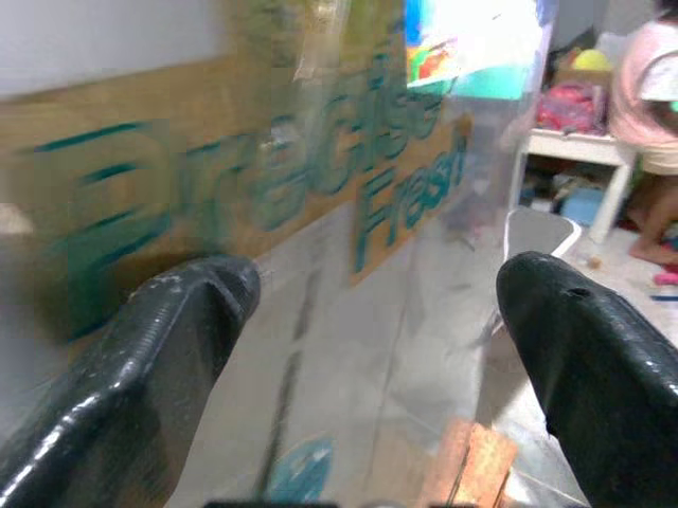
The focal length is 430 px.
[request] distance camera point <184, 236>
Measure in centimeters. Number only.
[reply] 9.6
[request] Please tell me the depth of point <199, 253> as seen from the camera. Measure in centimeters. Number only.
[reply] 10.1
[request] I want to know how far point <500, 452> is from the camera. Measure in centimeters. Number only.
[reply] 76.9
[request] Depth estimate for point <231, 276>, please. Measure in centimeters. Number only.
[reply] 8.6
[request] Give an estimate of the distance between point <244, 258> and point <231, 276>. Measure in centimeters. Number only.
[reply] 0.8
